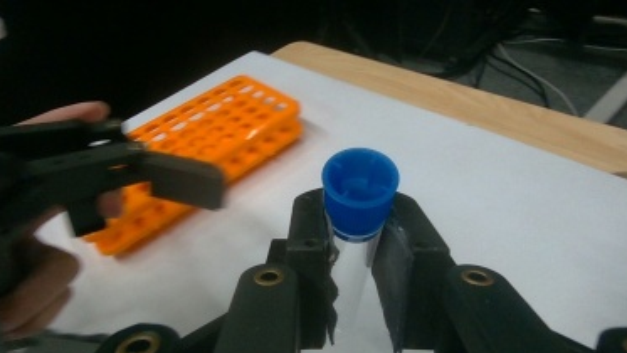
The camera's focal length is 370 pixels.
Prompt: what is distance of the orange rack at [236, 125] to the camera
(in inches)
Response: 15.0 in.

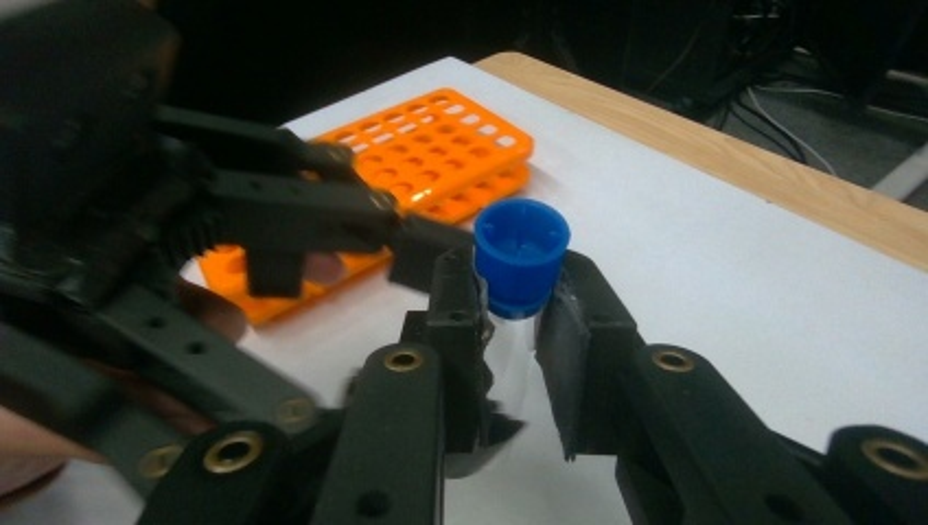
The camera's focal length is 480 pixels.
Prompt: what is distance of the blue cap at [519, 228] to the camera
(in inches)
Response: 3.0 in.

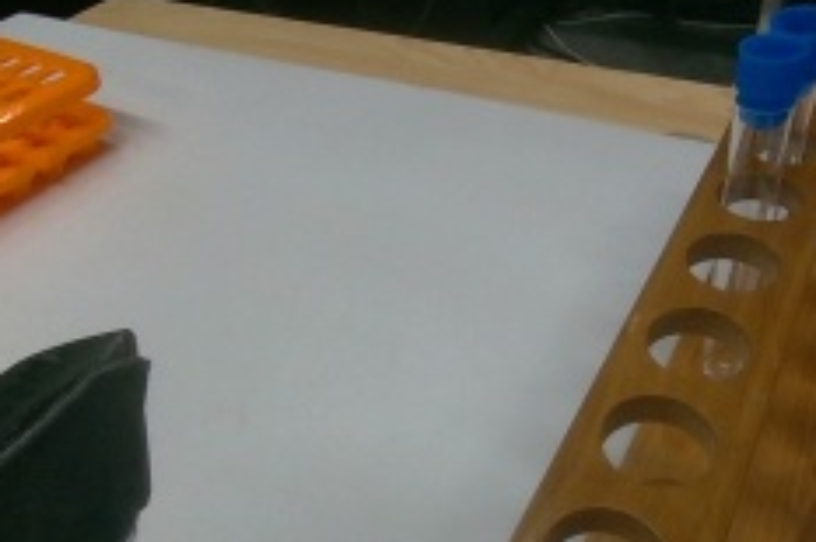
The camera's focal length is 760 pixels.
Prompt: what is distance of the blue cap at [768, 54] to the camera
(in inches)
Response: 7.3 in.

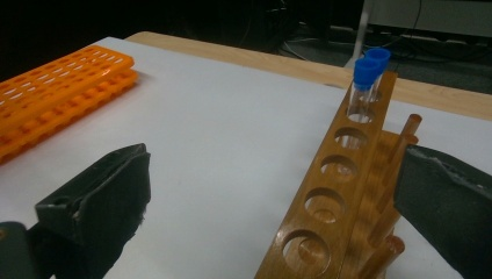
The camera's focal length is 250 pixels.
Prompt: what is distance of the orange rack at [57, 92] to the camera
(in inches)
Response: 13.5 in.

